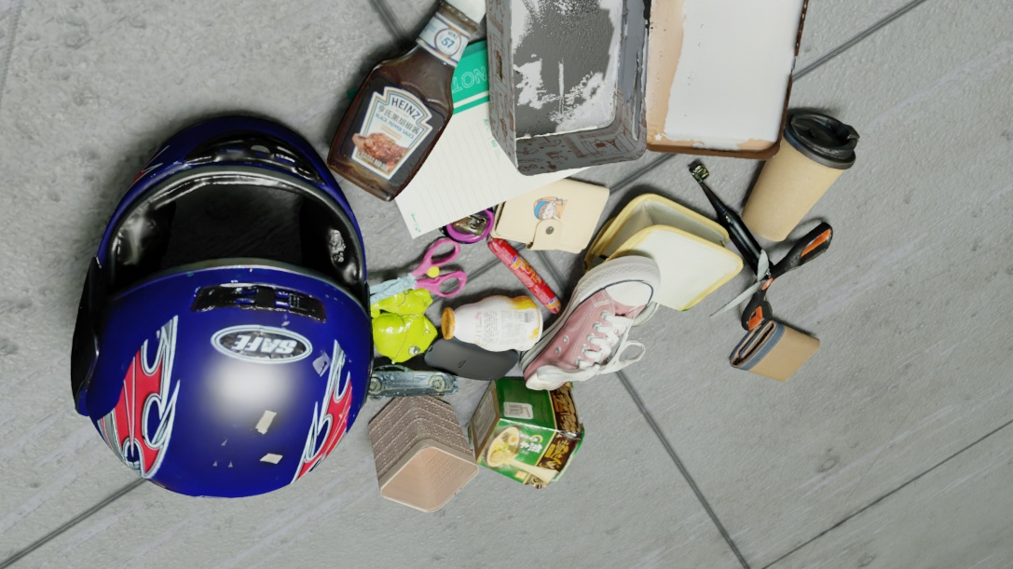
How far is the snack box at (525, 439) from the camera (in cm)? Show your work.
Edge pixels: (467, 430), (584, 430)
True size across the view: about 14.6 cm
Size in pixels = 584 - 467 = 117 px
Focal length: about 860 px
Depth = focal length * true size / size in pixels = 860 * 14.6 / 117 = 107.3 cm
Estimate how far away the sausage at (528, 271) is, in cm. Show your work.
Edge pixels: (490, 236), (560, 310)
True size across the view: about 11.4 cm
Size in pixels = sqrt((560 - 490)^2 + (310 - 236)^2) = 102 px
Depth = focal length * true size / size in pixels = 860 * 11.4 / 102 = 96.1 cm
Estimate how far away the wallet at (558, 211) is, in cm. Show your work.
Edge pixels: (495, 213), (602, 213)
True size across the view: about 11.4 cm
Size in pixels = 602 - 495 = 107 px
Depth = focal length * true size / size in pixels = 860 * 11.4 / 107 = 91.6 cm
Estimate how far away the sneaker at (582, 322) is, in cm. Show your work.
Edge pixels: (647, 256), (550, 390)
True size across the view: about 18.8 cm
Size in pixels = sqrt((647 - 550)^2 + (390 - 256)^2) = 165 px
Depth = focal length * true size / size in pixels = 860 * 18.8 / 165 = 98.0 cm
